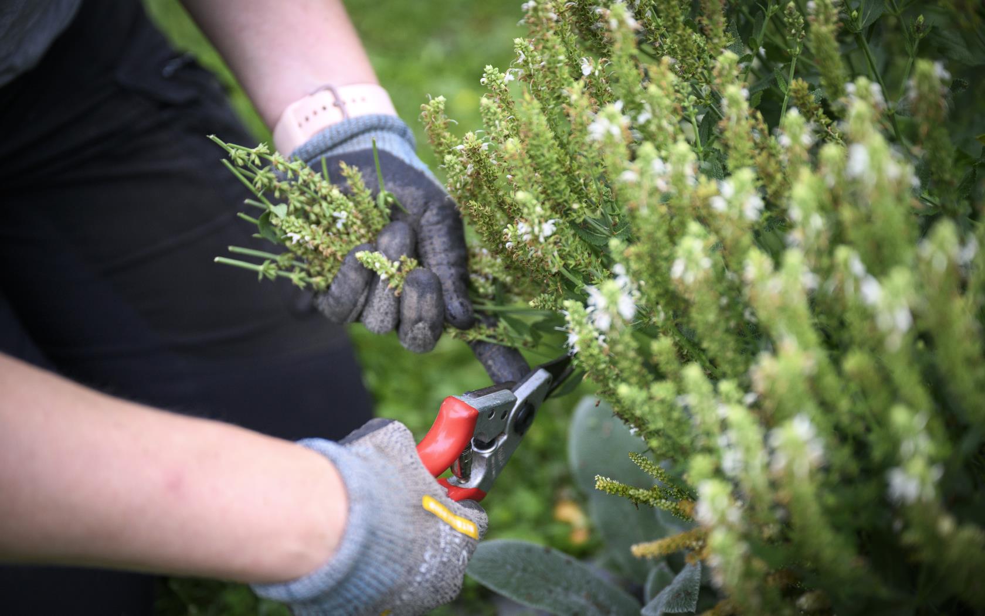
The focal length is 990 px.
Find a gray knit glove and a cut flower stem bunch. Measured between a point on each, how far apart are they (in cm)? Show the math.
Gray knit glove: pixel (398, 237), depth ≈ 52.2 cm
Cut flower stem bunch: pixel (311, 220), depth ≈ 50.1 cm
Difference in the image plane ≈ 4.3 cm
Depth difference = 52.2 - 50.1 = 2.1 cm
Distance = √(difference in the image plane² + depth difference²) = √(4.3² + 2.1²) = 4.8 cm
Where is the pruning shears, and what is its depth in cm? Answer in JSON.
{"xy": [486, 429], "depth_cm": 49.5}
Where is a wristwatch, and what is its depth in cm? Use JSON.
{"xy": [328, 112], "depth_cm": 61.6}
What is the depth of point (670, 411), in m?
0.370
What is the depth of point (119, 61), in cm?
73.6
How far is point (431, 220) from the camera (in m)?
0.558
